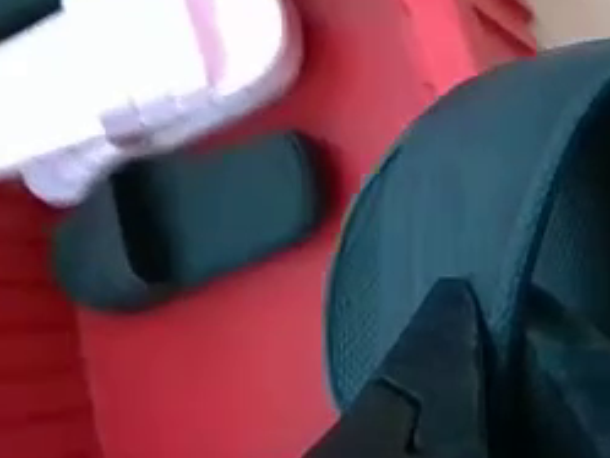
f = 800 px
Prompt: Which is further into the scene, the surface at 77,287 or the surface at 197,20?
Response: The surface at 77,287.

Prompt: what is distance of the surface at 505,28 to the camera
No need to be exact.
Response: 38 cm.

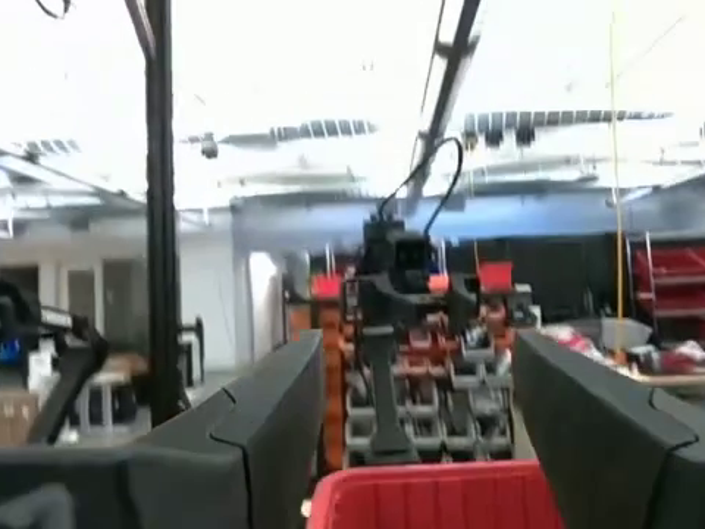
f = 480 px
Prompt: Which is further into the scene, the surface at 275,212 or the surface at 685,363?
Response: The surface at 275,212.

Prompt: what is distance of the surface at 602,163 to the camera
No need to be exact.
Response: 507 cm.

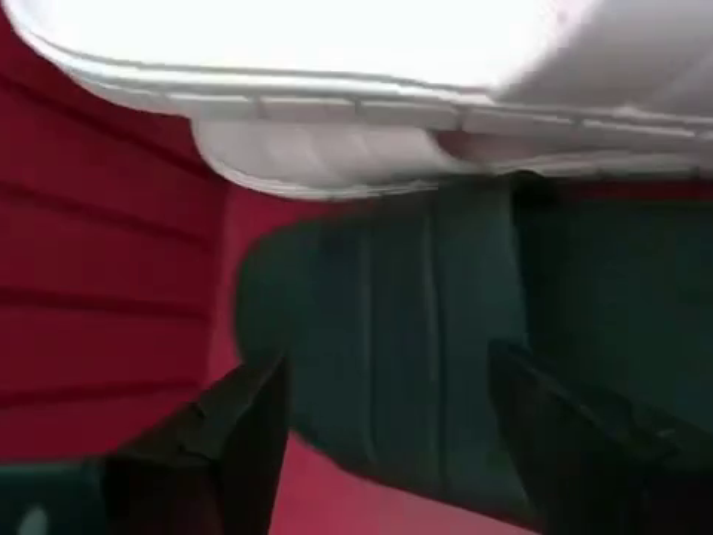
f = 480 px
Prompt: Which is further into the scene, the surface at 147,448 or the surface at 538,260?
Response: The surface at 538,260.

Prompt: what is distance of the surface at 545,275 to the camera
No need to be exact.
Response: 14 cm.

